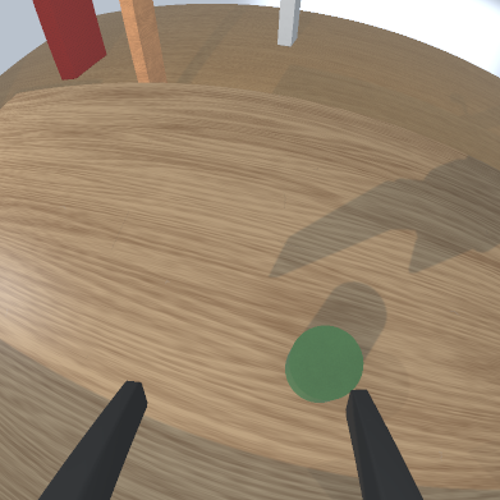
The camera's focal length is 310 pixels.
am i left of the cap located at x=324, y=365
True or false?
True
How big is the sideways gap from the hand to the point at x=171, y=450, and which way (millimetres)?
Left 44mm
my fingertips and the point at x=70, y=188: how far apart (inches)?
9.5in
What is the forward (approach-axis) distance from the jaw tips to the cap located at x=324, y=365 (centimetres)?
4.0cm
